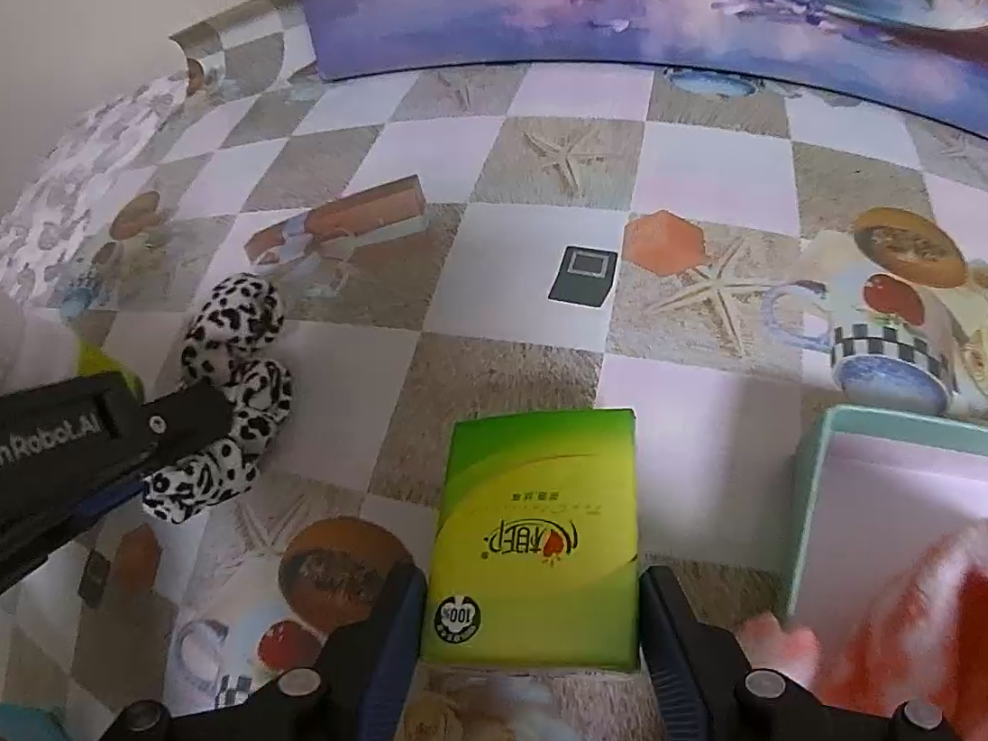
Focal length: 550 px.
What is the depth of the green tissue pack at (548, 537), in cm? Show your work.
Real span ≈ 4.4 cm
Opposite edges: (436, 536), (636, 539)
Apparent span = √((636 - 436)² + (539 - 536)²) = 200 px
Depth = focal length × real span / apparent span = 550 × 4.4 / 200 = 12.1 cm
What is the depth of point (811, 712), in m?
0.068
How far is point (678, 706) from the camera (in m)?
0.087
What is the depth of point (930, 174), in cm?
18.6
